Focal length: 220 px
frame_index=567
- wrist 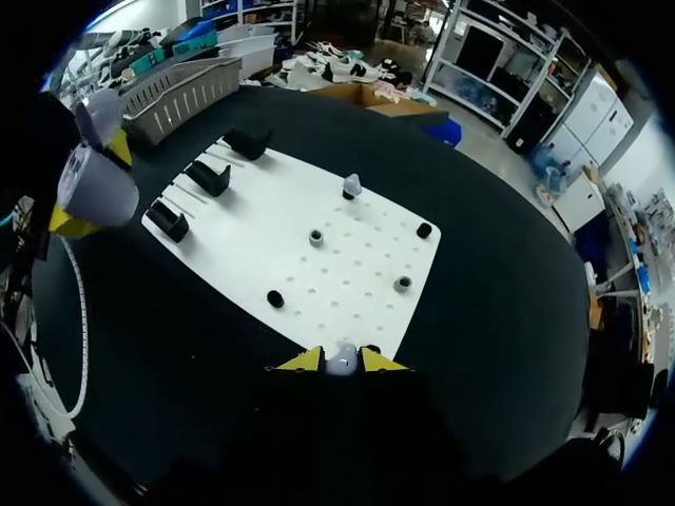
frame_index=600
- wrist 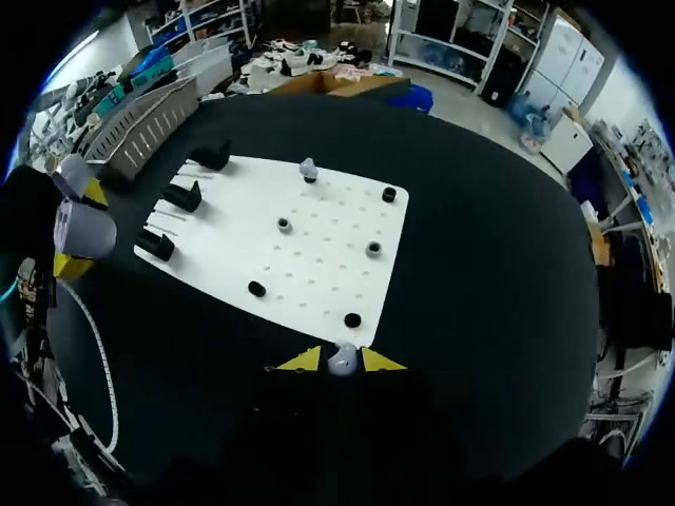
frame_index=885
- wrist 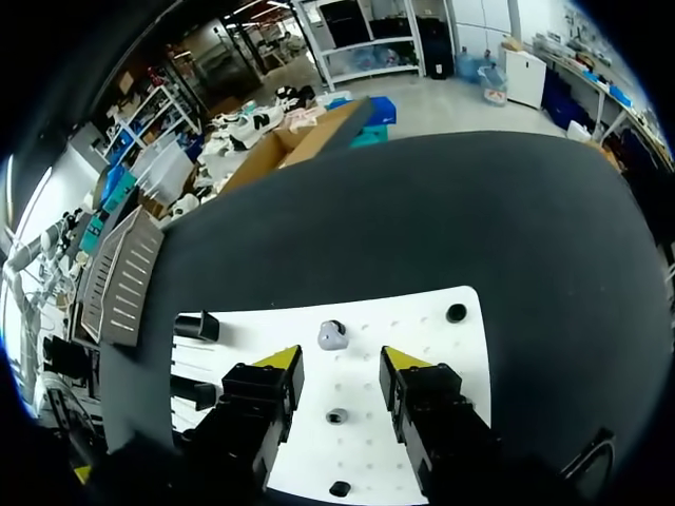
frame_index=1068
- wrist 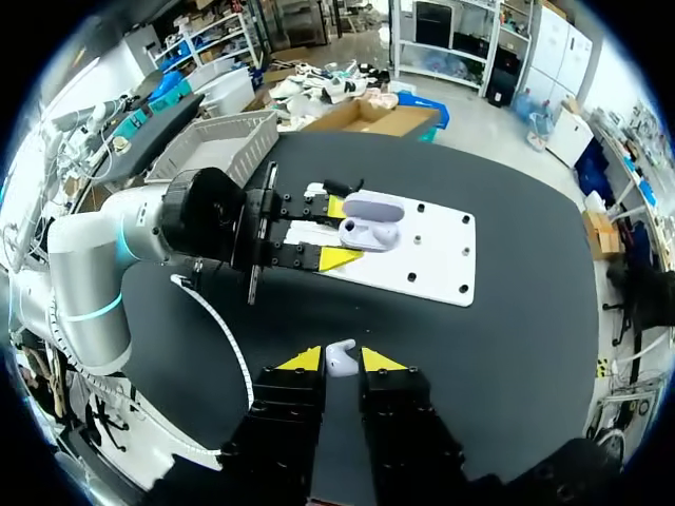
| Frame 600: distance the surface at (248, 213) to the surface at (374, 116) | 22.7 cm |
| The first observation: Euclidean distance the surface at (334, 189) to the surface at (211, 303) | 15.7 cm |
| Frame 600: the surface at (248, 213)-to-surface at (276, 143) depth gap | 4.5 cm |
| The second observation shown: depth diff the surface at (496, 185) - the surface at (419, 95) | -66.1 cm |
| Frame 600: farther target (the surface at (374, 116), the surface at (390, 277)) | The surface at (374, 116) |
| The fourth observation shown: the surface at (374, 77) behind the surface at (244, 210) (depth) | 72.6 cm |
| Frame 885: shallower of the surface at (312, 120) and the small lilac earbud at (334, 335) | The small lilac earbud at (334, 335) |
